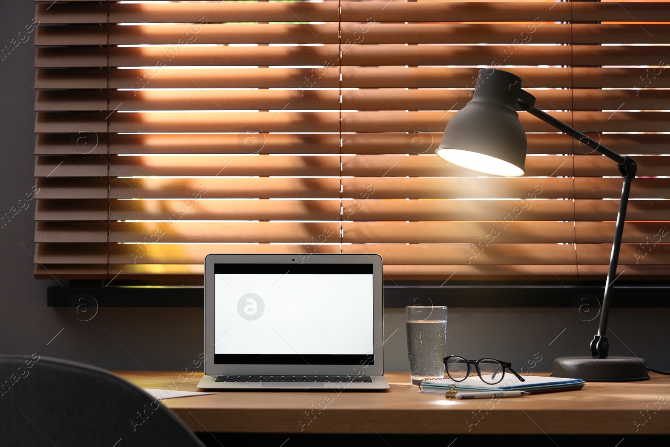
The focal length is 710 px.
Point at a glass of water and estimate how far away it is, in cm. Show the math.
Position in the image: (426, 341)
Endpoints: (426, 378), (427, 306)
Size in pixels = sqrt((427 - 426)**2 + (378 - 306)**2) = 72 px
Physical size ~ 13.3 cm
Depth = focal length * physical size / size in pixels = 710 * 13.3 / 72 = 131.2 cm
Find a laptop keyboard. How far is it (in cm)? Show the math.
Position in the image: (293, 378)
Endpoints: (217, 378), (371, 379)
Size in pixels = sqrt((371 - 217)**2 + (379 - 378)**2) = 154 px
Physical size ~ 27.5 cm
Depth = focal length * physical size / size in pixels = 710 * 27.5 / 154 = 126.8 cm
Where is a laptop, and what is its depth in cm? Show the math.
Position in the image: (294, 322)
Endpoints: (206, 321), (382, 322)
Size in pixels = sqrt((382 - 206)**2 + (322 - 321)**2) = 176 px
Physical size ~ 32.7 cm
Depth = focal length * physical size / size in pixels = 710 * 32.7 / 176 = 131.9 cm
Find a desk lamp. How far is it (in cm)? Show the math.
Position in the image: (505, 157)
Endpoints: (478, 76), (628, 379)
Size in pixels = sqrt((628 - 478)**2 + (379 - 76)**2) = 338 px
Physical size ~ 61.4 cm
Depth = focal length * physical size / size in pixels = 710 * 61.4 / 338 = 129.0 cm
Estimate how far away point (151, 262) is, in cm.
150.8
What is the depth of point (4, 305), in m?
1.543
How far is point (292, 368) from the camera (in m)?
1.297
